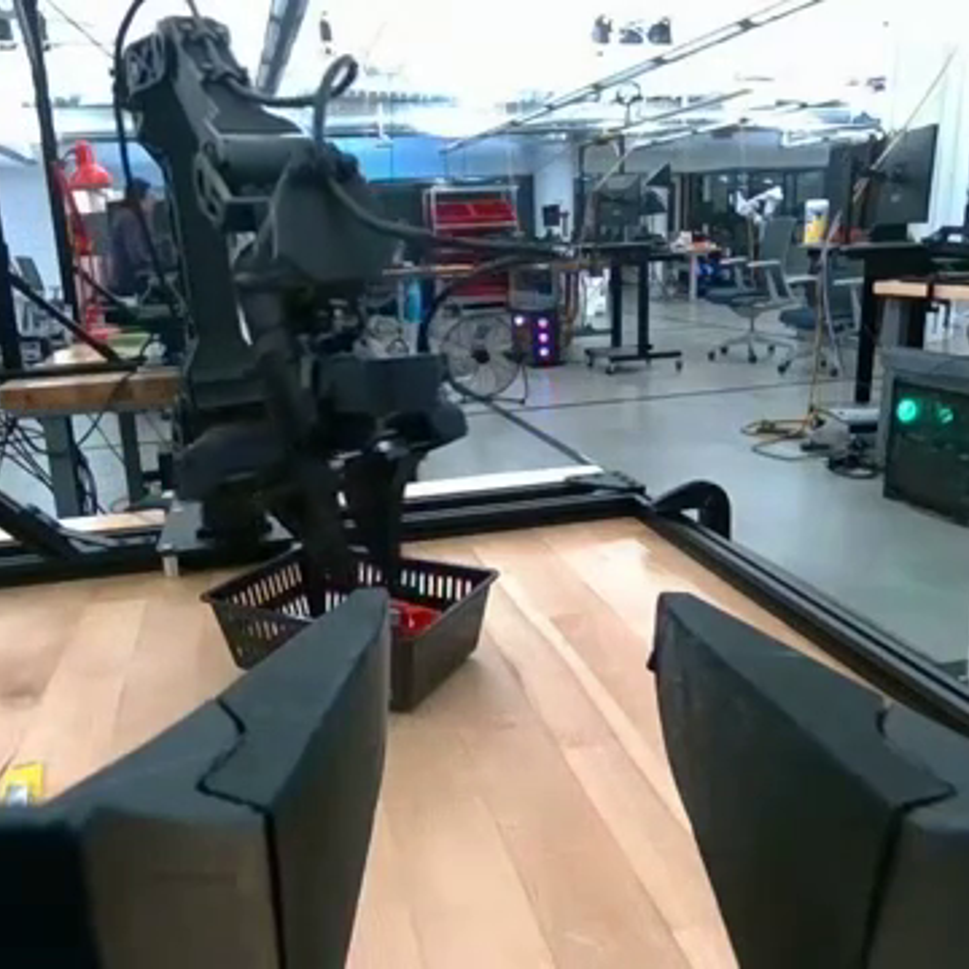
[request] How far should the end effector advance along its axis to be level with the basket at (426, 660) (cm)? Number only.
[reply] 34.0
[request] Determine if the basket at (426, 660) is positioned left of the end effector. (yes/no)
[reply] Yes.
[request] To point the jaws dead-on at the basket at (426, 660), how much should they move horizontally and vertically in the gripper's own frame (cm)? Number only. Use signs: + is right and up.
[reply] (-2.5, -21.5)
